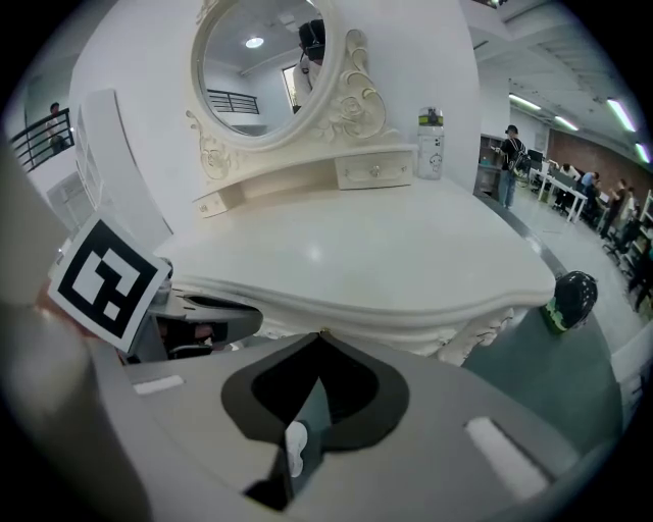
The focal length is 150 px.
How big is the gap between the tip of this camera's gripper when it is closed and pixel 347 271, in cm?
6.6

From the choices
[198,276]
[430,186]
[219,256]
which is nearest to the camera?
[198,276]

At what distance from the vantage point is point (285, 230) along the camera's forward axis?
0.247 meters

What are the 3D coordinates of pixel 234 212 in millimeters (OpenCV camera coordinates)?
(-278, -140, 423)

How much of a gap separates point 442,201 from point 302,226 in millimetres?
254

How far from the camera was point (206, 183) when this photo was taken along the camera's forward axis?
49.7cm

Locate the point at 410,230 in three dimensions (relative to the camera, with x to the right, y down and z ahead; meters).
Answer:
(0.111, -0.035, 0.181)

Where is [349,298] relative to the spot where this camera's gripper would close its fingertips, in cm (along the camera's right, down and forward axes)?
(2.8, -1.9, 2.0)

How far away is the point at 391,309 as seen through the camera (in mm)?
111

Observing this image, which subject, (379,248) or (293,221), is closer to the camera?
(379,248)

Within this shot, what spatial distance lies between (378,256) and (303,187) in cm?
38.0

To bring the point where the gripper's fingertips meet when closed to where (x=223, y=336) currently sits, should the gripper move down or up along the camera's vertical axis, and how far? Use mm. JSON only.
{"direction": "down", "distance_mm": 20}

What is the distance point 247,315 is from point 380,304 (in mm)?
132

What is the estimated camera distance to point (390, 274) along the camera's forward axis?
0.447ft

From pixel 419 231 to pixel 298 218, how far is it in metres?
0.199

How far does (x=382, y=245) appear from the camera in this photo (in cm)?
17.1

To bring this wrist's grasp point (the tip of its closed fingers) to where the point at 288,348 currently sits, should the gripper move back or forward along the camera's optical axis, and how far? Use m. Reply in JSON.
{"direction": "back", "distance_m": 0.024}

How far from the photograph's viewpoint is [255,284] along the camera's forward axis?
0.532ft

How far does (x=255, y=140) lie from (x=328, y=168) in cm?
24.9

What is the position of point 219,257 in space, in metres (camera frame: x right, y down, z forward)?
(-0.177, -0.001, 0.230)

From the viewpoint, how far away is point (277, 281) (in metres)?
0.159

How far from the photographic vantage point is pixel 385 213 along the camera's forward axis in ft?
0.744

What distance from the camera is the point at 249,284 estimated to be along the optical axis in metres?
0.164

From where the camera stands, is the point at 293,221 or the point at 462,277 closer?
the point at 462,277

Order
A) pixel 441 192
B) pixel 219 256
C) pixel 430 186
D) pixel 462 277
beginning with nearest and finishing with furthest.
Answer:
pixel 462 277
pixel 219 256
pixel 441 192
pixel 430 186

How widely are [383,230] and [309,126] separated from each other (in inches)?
14.62

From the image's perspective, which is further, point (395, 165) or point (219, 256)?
point (395, 165)
